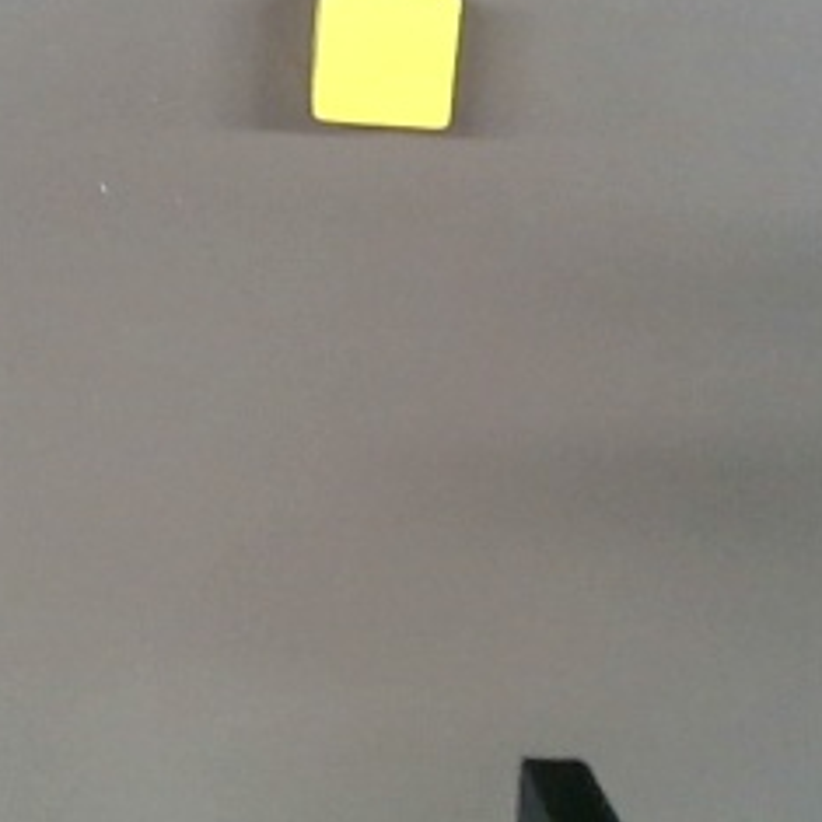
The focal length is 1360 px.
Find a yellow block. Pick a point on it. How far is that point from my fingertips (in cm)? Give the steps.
Where the fingertips would meet: at (133, 792), depth ~ 16.4 cm
Yellow block: at (390, 40), depth ~ 48.7 cm
Ahead = object depth - fingertip depth = 48.7 - 16.4 = 32.3 cm
Right of the fingertips ~ 7.1 cm
Down from the fingertips ~ -15.3 cm
Distance = sqrt(ahead**2 + right**2 + down**2) = sqrt(32.3**2 + 7.1**2 + (-15.3)**2) = 36.4 cm
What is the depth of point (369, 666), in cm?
60.5
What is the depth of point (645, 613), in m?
0.59
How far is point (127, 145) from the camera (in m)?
0.55
